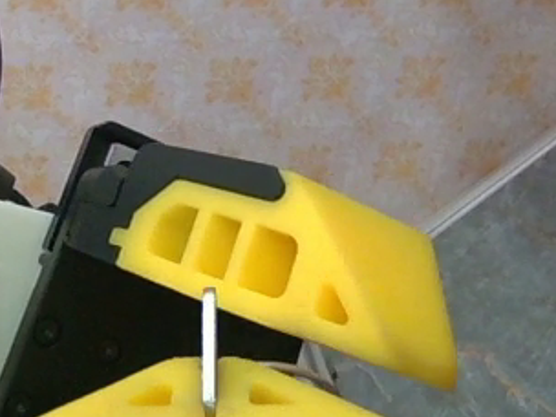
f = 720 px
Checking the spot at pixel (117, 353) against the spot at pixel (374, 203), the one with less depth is the spot at pixel (117, 353).
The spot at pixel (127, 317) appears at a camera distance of 16.2 cm.
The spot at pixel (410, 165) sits 75.4 cm from the camera.
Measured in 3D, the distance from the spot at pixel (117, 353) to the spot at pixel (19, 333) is 2.2 cm.
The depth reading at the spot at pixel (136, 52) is 63.4 cm.
